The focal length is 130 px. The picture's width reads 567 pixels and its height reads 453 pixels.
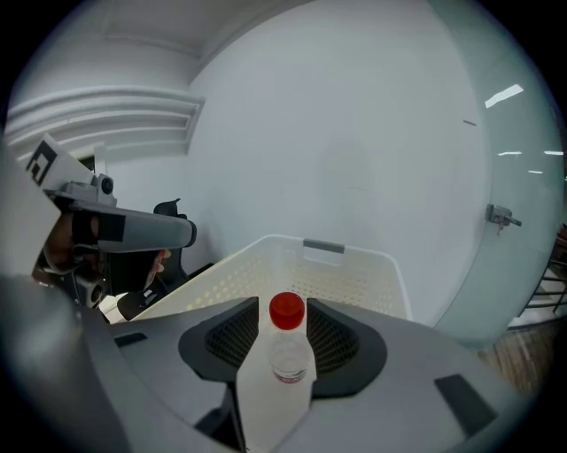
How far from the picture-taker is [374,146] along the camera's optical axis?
49.3cm

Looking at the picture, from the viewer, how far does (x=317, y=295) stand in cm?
28.6

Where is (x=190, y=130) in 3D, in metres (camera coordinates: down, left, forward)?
(-1.158, 1.025, 1.146)

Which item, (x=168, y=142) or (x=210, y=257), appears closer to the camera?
(x=168, y=142)

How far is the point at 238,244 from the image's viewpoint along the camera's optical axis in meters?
1.276

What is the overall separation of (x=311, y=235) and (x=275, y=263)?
1.798ft

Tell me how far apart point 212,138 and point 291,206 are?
100.5 cm

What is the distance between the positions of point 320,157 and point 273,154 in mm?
303

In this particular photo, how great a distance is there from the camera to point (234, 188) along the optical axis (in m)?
1.056

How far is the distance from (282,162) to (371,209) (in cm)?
57.2

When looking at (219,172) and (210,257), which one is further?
(210,257)

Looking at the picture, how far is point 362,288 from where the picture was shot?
0.230m

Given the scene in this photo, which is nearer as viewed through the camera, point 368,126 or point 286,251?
point 286,251

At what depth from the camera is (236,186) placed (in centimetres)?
103.7

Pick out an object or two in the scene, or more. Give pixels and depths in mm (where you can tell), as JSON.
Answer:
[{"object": "red-capped bottle", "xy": [289, 359]}, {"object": "white basket", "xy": [353, 264], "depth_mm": 231}]

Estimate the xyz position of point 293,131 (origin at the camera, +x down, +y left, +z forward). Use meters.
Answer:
(-0.575, -0.073, 0.662)

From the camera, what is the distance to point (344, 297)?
254 millimetres

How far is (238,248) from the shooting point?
1295 millimetres
